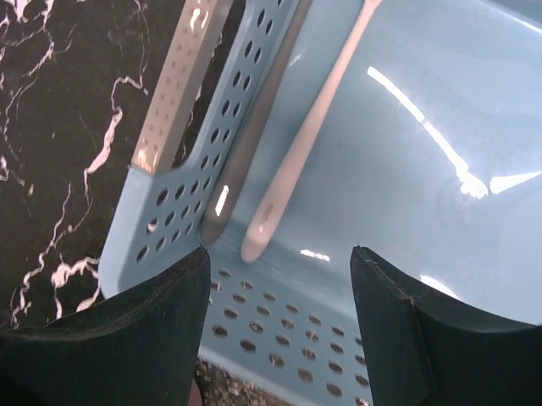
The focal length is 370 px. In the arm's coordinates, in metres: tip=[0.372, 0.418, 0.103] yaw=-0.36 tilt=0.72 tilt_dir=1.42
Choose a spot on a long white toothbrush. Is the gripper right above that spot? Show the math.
Long white toothbrush: at (271, 209)
Spot straight below the gripper: (293, 214)
Gap right in the picture ~ -0.013 m
Gap up in the picture ~ 0.004 m
Picture right, in the arm's axes = (cos(yaw), sin(yaw)) = (cos(-0.36), sin(-0.36)) = (0.936, -0.352)
Picture up, in the arm's axes = (-sin(yaw), cos(yaw)) = (0.352, 0.936)
Move = gap right * picture right + gap up * picture up = -0.013 * (0.936, -0.352) + 0.004 * (0.352, 0.936) = (-0.011, 0.008) m
Target = tip + move = (0.372, 0.418) + (-0.011, 0.008) = (0.361, 0.426) m
Distance to move = sqrt((-0.011)**2 + 0.008**2) = 0.014 m
Lined up (within 0.02 m)? 0.014 < 0.02, so yes
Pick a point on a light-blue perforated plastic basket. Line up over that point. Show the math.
Light-blue perforated plastic basket: at (473, 172)
Spot straight below the gripper: (293, 214)
Gap right in the picture ~ 0.100 m
Gap up in the picture ~ 0.026 m
Picture right, in the arm's axes = (cos(yaw), sin(yaw)) = (cos(-0.36), sin(-0.36)) = (0.936, -0.352)
Picture up, in the arm's axes = (-sin(yaw), cos(yaw)) = (0.352, 0.936)
Move = gap right * picture right + gap up * picture up = 0.100 * (0.936, -0.352) + 0.026 * (0.352, 0.936) = (0.103, -0.011) m
Target = tip + move = (0.372, 0.418) + (0.103, -0.011) = (0.475, 0.407) m
Distance to move = sqrt(0.103**2 + (-0.011)**2) = 0.104 m
Already lined up (within 0.02 m)? 0.104 >= 0.02, so no
